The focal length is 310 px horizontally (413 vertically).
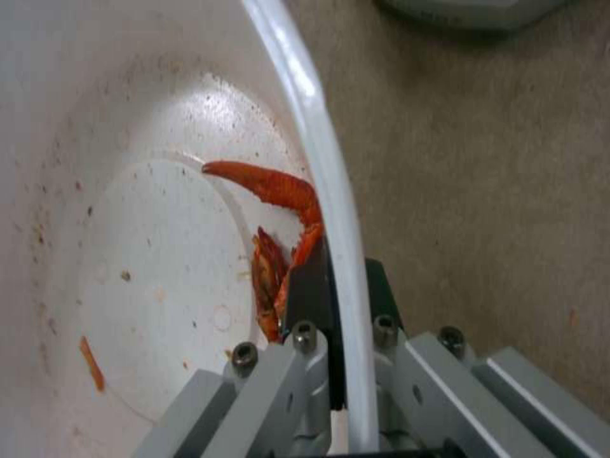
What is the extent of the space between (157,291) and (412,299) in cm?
54.1

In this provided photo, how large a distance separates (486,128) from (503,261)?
0.603 feet

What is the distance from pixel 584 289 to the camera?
1.657ft

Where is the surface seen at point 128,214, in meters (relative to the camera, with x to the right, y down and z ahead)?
(-0.107, -0.007, 0.186)

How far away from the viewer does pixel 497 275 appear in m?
0.56

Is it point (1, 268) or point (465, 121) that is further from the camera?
point (465, 121)

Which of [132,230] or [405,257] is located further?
[405,257]

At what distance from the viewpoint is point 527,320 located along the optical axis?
0.54m

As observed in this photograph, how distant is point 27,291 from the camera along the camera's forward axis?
178 mm

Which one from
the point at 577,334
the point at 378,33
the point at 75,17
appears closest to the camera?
the point at 75,17

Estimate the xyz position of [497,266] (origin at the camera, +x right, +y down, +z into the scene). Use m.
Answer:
(0.353, 0.051, 0.557)

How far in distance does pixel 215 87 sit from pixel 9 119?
10.6cm

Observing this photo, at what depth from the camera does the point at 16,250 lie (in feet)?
0.57

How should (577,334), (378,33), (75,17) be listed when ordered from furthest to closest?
(378,33) > (577,334) > (75,17)

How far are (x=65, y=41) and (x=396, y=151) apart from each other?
0.57 meters

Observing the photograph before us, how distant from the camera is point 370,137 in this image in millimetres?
655

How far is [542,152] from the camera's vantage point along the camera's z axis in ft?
1.74

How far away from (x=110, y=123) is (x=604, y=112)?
0.69 metres

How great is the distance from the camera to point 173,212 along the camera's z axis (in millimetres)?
181

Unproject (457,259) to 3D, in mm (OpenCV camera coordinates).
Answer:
(293, 43, 584)

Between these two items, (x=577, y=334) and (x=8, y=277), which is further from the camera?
(x=577, y=334)

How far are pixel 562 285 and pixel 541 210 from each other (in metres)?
0.10

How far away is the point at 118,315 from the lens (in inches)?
7.33
